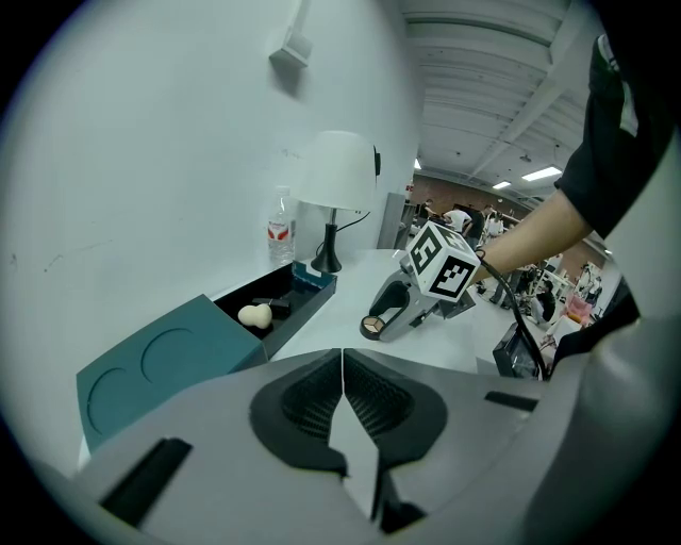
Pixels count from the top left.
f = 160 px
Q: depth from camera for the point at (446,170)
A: 369.7 centimeters.
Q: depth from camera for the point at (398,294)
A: 29.8 centimeters.
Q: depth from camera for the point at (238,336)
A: 16.8 centimeters.
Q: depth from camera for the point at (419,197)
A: 426.9 centimeters.
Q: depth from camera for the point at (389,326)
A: 25.1 centimeters.
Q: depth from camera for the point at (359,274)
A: 50.0 centimeters.
